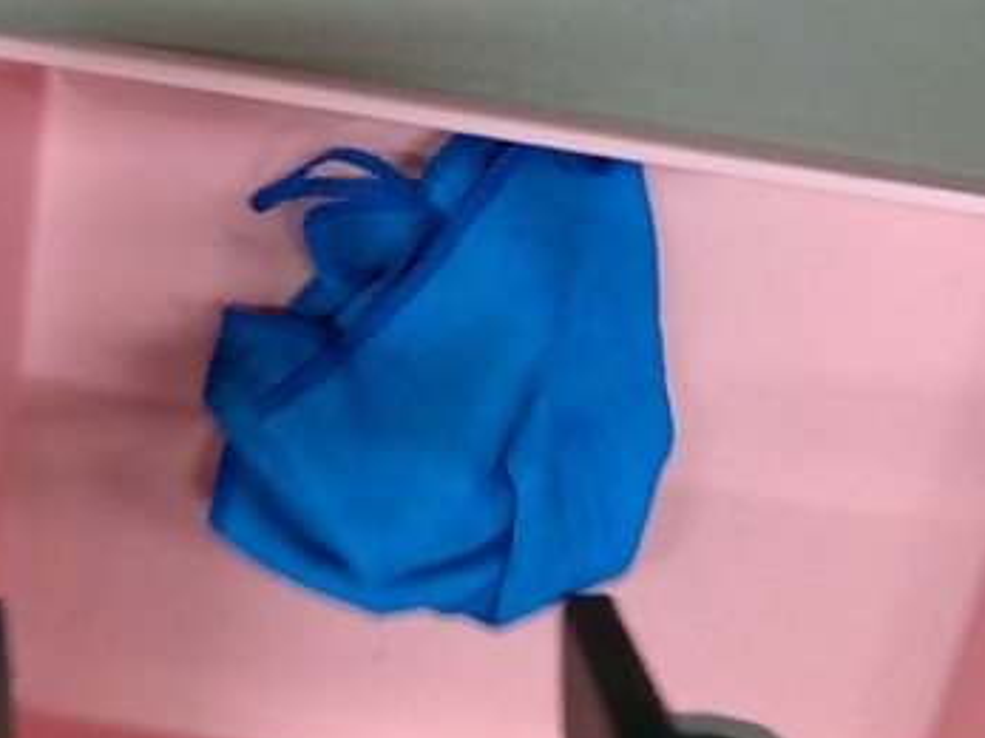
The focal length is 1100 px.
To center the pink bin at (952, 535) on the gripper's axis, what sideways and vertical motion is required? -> The gripper should go 19.5 cm right and 5.3 cm down.
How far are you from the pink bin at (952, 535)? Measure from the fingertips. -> The fingertips are 26.0 cm from the pink bin.
